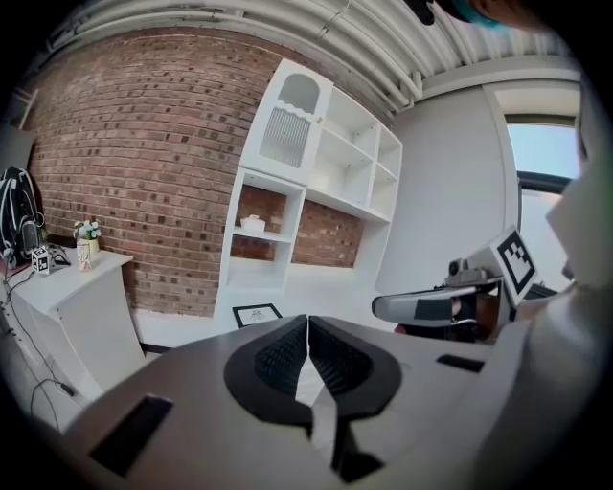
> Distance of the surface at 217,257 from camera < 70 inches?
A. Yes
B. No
A
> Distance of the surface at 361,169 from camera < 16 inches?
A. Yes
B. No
B
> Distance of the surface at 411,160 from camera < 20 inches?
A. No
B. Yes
A
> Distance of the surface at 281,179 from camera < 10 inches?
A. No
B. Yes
A
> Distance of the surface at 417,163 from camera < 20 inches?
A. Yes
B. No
B
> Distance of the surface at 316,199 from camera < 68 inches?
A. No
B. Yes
B
